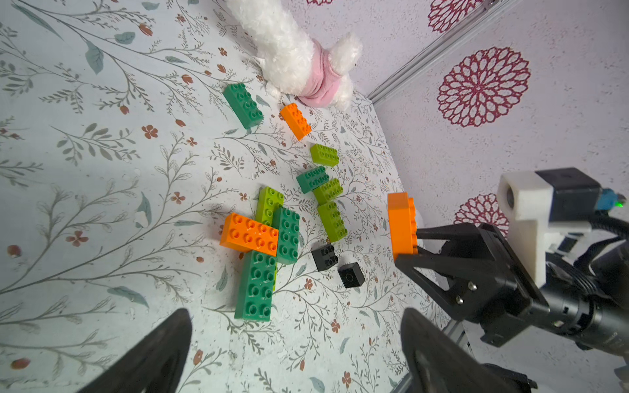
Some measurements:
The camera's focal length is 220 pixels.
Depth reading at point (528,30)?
About 56.0 cm.

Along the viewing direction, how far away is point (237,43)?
About 41.6 cm.

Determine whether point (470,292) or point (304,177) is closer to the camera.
Point (470,292).

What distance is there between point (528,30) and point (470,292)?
About 74.0 cm.

